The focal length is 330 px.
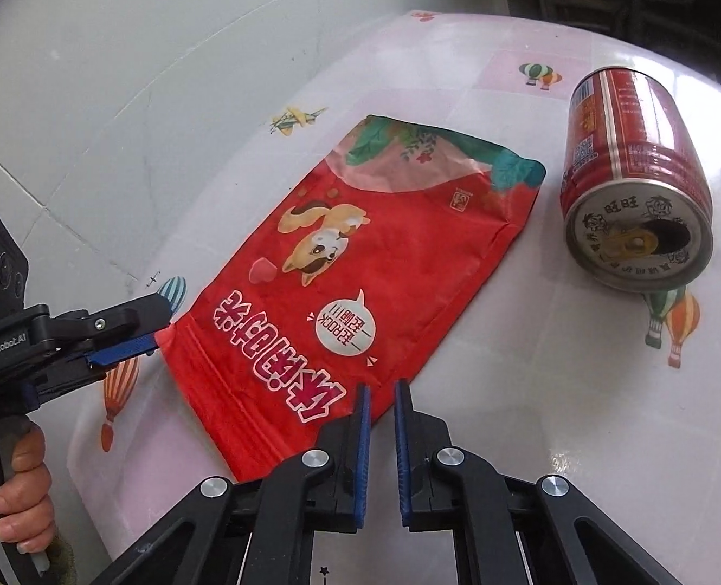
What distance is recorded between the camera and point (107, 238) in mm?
258

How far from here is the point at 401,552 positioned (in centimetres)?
9.2

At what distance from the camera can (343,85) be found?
0.957 feet

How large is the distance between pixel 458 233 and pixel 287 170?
15.1 cm

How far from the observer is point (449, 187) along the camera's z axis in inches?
6.30

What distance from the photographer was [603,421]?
0.087m

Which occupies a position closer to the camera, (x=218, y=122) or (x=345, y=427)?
(x=345, y=427)

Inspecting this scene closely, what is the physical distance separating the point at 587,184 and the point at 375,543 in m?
0.146

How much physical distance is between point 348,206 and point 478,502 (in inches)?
6.30

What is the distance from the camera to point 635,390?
8.6 cm

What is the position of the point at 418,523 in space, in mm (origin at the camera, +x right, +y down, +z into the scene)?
(12, 52, 61)

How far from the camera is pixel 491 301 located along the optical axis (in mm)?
127

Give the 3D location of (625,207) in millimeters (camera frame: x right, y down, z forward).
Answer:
(83, -29, 78)

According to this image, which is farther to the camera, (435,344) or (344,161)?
(344,161)

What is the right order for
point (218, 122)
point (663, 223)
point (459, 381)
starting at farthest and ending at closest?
point (218, 122) > point (459, 381) > point (663, 223)

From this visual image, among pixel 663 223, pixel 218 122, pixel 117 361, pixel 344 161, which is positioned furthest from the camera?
pixel 218 122

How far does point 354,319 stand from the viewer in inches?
5.77

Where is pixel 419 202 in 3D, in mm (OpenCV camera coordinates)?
(30, -47, 165)

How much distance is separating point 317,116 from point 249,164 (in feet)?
0.243

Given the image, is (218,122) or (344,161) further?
(218,122)

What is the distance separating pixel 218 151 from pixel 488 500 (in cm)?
38.3

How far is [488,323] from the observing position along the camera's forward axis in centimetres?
12.4

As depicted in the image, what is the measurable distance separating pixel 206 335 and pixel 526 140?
219 mm
